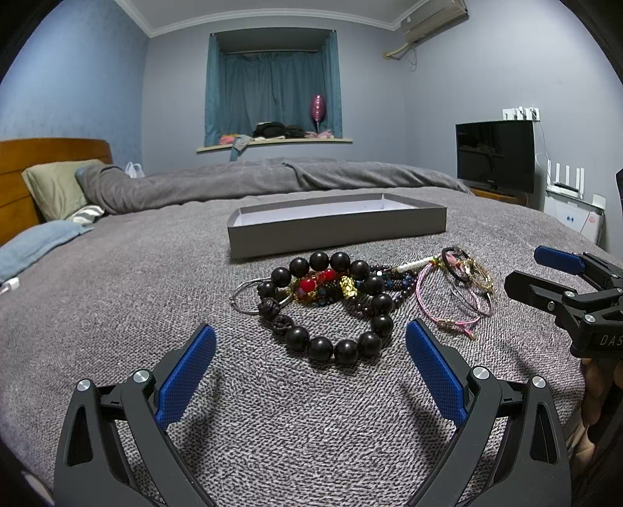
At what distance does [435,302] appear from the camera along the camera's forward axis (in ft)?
0.545

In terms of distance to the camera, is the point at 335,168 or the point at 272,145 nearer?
the point at 335,168

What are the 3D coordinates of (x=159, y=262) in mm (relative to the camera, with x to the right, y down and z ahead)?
(-211, 7, 284)

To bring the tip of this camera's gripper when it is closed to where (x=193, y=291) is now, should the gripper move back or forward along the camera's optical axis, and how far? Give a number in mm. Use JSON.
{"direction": "forward", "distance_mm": 49}

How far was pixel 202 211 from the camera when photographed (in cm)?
64.1

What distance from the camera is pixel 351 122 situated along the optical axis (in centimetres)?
227.7

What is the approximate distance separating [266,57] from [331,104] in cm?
122.1

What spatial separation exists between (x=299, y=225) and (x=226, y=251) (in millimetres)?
111

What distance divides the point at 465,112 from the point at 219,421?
7.598ft

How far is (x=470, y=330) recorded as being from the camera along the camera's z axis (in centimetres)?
14.3

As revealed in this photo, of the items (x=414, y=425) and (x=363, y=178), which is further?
(x=363, y=178)

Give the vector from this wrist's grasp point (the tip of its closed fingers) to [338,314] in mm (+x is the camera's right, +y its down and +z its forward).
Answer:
(17, 3, 25)

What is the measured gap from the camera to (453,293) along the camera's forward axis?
0.173 meters

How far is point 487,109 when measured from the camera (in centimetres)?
120.8

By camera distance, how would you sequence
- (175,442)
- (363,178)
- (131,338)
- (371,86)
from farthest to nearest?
(371,86)
(363,178)
(131,338)
(175,442)

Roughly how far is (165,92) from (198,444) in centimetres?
289.3

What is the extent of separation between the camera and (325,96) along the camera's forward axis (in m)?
2.432

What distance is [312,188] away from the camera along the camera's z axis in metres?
0.866

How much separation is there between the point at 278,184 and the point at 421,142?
2.078 metres

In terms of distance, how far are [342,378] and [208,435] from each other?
0.078 meters

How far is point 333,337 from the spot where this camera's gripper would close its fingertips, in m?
0.022

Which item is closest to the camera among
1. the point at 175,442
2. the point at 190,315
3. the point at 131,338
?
the point at 175,442

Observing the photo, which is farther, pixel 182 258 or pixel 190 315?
pixel 182 258

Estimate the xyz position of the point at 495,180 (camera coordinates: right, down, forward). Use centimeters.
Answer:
(120.2, -50.3, 117.5)

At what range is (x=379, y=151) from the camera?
2436 mm

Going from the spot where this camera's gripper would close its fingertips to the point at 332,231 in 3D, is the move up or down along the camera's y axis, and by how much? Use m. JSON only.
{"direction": "up", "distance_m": 0.064}

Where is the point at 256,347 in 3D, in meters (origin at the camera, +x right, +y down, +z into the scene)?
(-0.033, 0.053, 0.132)
